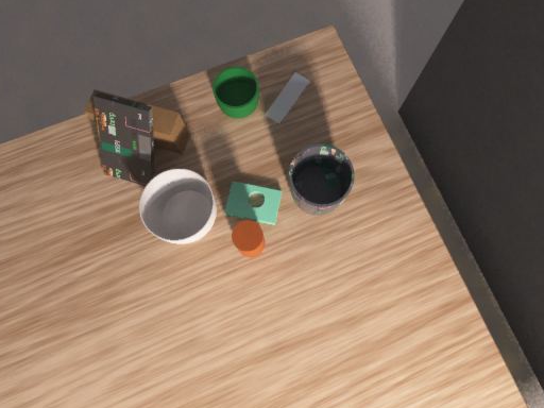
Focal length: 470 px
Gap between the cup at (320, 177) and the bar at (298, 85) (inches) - 3 inches
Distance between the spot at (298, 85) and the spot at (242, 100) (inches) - 3 inches
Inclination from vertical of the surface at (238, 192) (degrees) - 90 deg
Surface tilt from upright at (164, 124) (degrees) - 90 deg
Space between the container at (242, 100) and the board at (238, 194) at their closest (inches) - 4 inches
